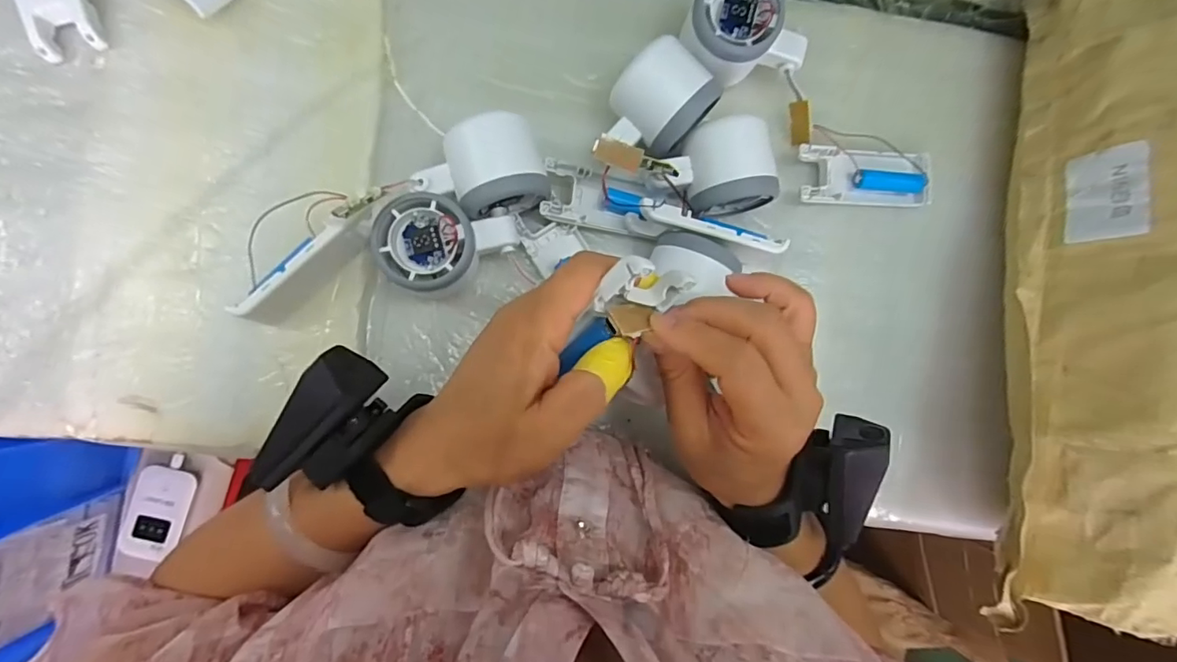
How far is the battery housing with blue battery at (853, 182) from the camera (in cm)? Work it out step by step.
Edge pixels: (799, 159), (929, 164)
Actual size ≈ 9.5 cm
Size in pixels = √((929 - 799)² + (164 - 159)²) = 130 px
Focal length ≈ 530 px
Depth = focal length · actual size / size in pixels = 530 · 9.5 / 130 = 38.7 cm
